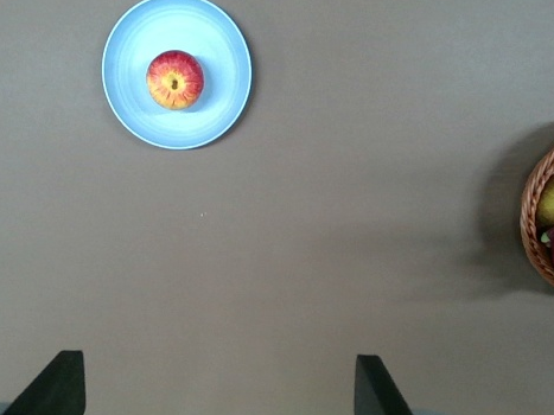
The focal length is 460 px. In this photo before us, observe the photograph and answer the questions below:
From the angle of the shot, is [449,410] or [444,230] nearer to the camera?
[444,230]

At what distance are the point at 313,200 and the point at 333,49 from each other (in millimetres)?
206

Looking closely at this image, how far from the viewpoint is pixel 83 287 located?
679mm

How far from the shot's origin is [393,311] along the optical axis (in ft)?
2.266

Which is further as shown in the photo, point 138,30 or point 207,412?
point 207,412

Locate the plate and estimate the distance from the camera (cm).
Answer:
(220, 99), 61.4 cm

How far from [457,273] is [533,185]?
16.3 centimetres

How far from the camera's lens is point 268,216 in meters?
0.660

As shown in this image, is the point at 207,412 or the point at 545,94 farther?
the point at 207,412

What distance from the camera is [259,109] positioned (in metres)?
0.629

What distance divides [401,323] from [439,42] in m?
0.398

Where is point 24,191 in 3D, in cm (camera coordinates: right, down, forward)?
(-36.9, -2.3, 64.8)

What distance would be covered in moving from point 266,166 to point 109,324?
1.122ft

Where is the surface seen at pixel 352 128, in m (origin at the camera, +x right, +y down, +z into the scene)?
(0.103, -0.108, 0.636)

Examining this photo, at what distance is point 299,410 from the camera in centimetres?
72.3

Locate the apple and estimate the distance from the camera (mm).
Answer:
(174, 80), 559 mm

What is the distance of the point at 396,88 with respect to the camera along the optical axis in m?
0.626

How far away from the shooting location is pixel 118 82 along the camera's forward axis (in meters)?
0.606

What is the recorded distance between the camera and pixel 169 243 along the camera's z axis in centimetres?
66.6
